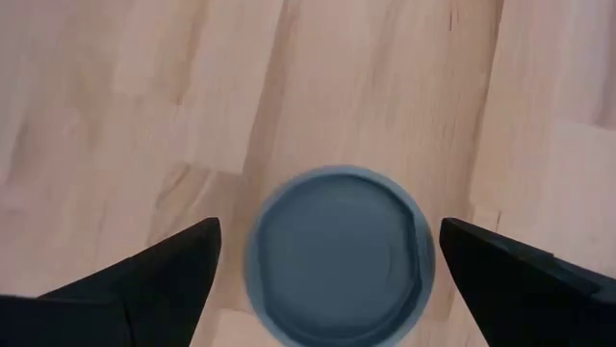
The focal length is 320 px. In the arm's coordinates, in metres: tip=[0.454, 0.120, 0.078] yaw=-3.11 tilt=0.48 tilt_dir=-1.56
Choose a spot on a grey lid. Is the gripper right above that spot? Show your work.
Grey lid: pixel (339, 274)
Spot straight below the gripper: (335, 228)
Offset right in the picture ≈ 0.001 m
Offset up in the picture ≈ -0.016 m
Picture right, in the arm's axes = (cos(yaw), sin(yaw)) = (cos(-3.11), sin(-3.11)) = (-1.000, -0.032)
Picture up, in the arm's axes = (-sin(yaw), cos(yaw)) = (0.032, -1.000)
Move = offset right × picture right + offset up × picture up = 0.001 × (-1.000, -0.032) + (-0.016) × (0.032, -1.000) = (-0.002, 0.016) m
New position = tip + move = (0.454, 0.120) + (-0.002, 0.016) = (0.452, 0.136) m
Distance to move = √((-0.002)² + 0.016²) = 0.016 m
Lined up (within 0.02 m)? 0.016 < 0.02, so yes
